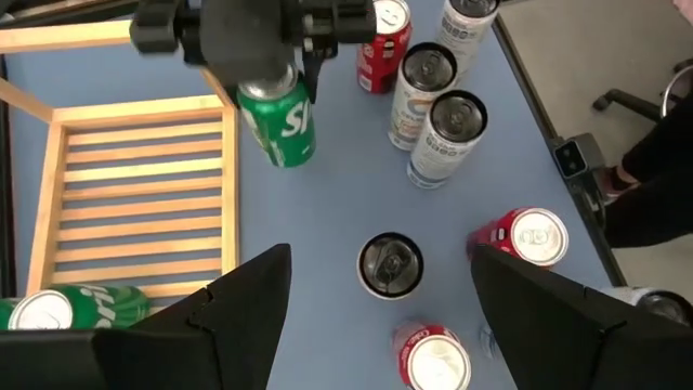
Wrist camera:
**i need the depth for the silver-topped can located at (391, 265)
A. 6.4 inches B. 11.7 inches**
B.

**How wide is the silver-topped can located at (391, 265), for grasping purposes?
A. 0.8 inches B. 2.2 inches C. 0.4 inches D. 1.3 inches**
B.

